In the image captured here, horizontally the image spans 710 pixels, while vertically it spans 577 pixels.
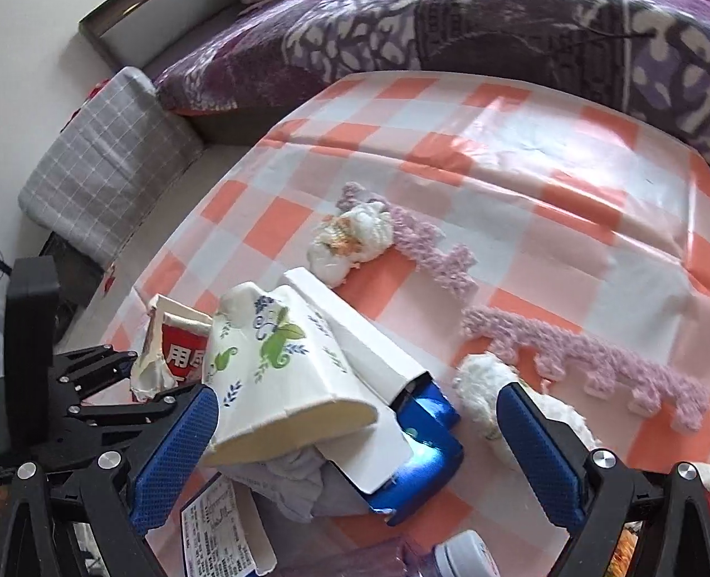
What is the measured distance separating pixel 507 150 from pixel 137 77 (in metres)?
1.326

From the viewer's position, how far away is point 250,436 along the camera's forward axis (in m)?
0.122

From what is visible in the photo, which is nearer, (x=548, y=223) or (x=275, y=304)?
(x=275, y=304)

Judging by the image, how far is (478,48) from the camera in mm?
307

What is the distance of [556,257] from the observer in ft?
0.593

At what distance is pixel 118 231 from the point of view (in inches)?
42.99

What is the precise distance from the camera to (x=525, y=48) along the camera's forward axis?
269mm

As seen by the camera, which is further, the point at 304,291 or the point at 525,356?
the point at 304,291

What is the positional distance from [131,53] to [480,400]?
179.7cm

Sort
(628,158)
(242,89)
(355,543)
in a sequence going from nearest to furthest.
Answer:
1. (355,543)
2. (628,158)
3. (242,89)

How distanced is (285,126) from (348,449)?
1.233 feet

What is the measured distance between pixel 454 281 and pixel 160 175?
131.9 cm

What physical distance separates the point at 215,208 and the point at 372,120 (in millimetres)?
199

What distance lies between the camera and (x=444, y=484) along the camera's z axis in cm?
14.7

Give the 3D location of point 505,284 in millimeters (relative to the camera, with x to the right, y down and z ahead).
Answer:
(89, -2, 190)

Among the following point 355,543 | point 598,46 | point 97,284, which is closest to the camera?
point 355,543

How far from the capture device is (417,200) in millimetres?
242

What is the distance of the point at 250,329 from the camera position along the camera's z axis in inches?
6.03

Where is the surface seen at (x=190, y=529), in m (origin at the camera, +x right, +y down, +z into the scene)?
(-0.099, 0.142, 0.149)

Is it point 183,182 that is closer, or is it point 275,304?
point 275,304

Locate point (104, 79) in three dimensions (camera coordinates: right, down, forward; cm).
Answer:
(-117.6, -98.2, 105.9)

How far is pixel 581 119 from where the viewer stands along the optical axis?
0.225 metres

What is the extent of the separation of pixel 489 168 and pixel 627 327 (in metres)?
0.145
